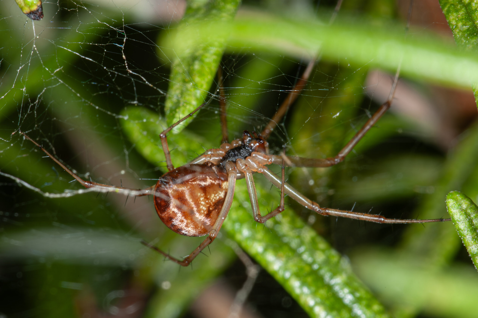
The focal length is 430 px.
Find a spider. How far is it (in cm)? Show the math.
Pixel: (219, 175)
Edge pixels: (81, 184), (448, 218)
Size in pixels = √((448 − 81)² + (218 − 184)²) = 369 px
Real size ≈ 1.6 cm
Depth = focal length × real size / size in pixels = 430 × 1.6 / 369 = 1.9 cm
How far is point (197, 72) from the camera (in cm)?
1.6
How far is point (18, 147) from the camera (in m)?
0.021
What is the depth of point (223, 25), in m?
0.016
